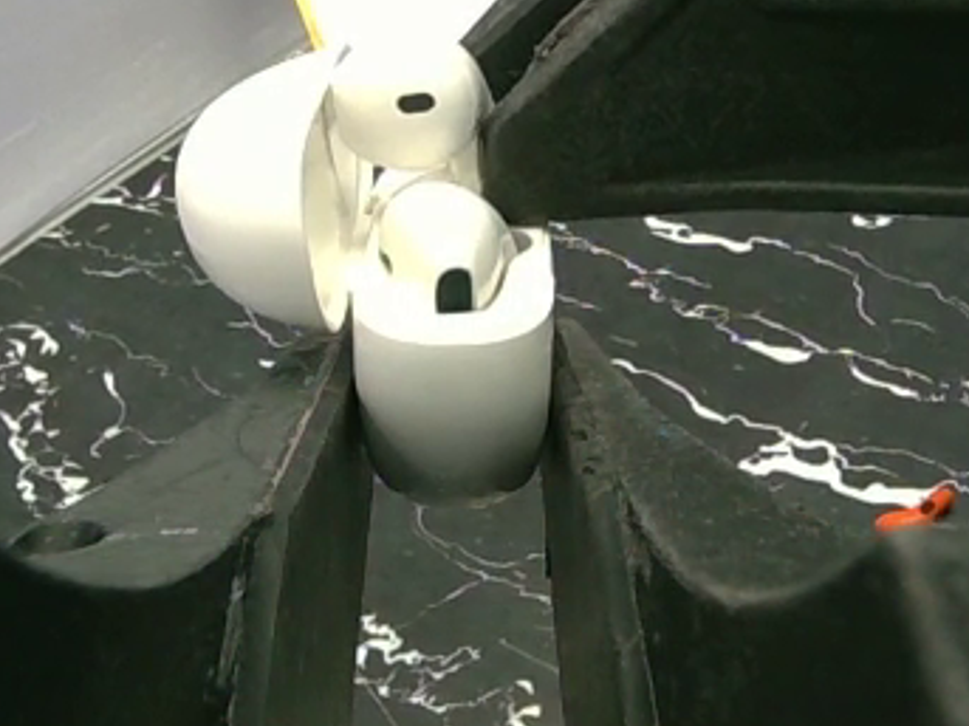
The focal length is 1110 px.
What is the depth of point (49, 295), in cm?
52.9
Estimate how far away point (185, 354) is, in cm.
48.0
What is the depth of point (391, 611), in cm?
36.1
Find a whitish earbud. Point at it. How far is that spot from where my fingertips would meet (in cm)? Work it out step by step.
Where the fingertips would meet: pixel (457, 346), depth ≈ 14.9 cm
Whitish earbud: pixel (408, 100), depth ≈ 11.6 cm
Forward = object depth - fingertip depth = 11.6 - 14.9 = -3.3 cm
Right of the fingertips ≈ -0.5 cm
Down from the fingertips ≈ -3.0 cm
Distance = sqrt(forward^2 + right^2 + down^2) = sqrt((-3.3)^2 + (-0.5)^2 + (-3.0)^2) = 4.5 cm
